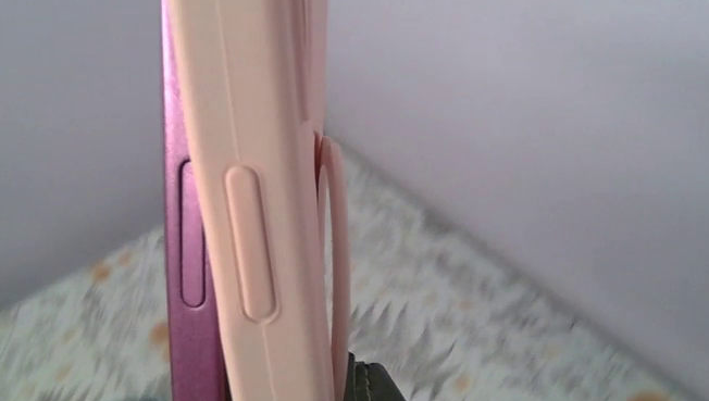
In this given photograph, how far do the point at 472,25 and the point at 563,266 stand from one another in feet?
0.84

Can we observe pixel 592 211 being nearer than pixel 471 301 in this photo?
Yes

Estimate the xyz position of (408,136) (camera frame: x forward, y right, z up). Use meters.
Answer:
(0.626, 0.069, 0.084)

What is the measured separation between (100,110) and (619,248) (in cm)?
66.1

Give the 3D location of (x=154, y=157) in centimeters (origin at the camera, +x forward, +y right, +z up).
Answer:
(72.9, -31.9, 6.9)

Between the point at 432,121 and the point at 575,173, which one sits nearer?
the point at 575,173

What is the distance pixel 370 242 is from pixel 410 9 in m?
0.29

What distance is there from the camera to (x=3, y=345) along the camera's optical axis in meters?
0.59

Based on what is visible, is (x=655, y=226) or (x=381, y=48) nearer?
(x=655, y=226)

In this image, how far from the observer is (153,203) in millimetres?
764

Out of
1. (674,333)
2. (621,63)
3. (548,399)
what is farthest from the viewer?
(548,399)

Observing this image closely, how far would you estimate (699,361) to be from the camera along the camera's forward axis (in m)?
0.40

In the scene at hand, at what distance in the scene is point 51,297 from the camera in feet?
2.11

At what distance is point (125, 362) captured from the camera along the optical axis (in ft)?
1.77

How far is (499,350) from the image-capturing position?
485 mm

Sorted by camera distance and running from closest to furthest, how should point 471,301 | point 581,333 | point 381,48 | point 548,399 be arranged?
point 548,399
point 581,333
point 471,301
point 381,48

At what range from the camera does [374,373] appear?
85mm

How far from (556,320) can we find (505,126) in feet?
0.70

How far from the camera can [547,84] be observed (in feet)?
1.31

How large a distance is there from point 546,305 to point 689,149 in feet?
0.79

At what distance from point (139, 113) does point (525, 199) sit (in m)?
0.55

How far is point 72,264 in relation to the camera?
0.73 m

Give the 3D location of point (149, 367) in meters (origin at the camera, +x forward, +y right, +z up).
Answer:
(0.530, -0.245, -0.200)
